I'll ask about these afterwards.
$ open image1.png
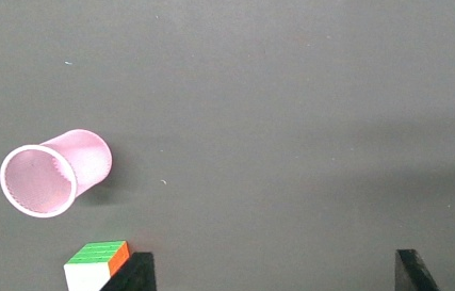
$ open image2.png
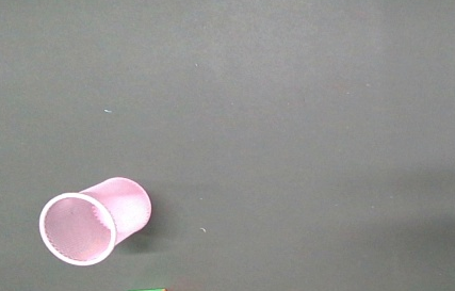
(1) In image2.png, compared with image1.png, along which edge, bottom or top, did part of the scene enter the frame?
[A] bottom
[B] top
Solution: B
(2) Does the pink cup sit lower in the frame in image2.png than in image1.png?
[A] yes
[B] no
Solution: A
